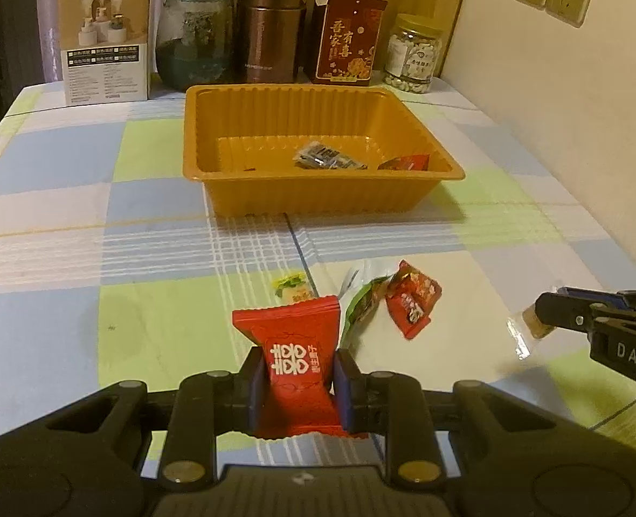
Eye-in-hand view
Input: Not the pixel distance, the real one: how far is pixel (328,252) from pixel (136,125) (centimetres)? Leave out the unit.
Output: 32.2
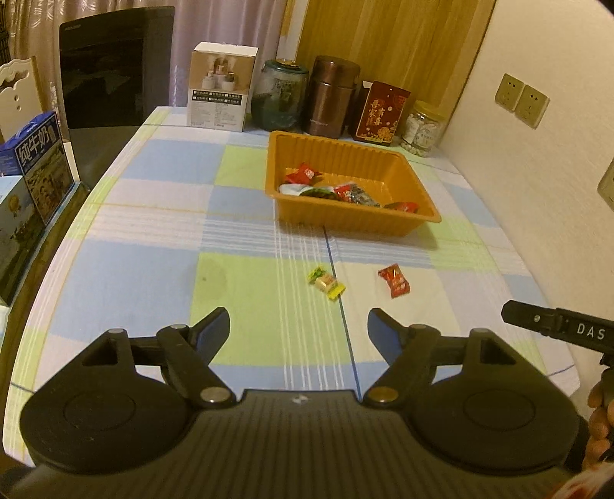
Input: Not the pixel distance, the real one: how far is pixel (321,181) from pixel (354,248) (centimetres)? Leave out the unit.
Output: 16.7
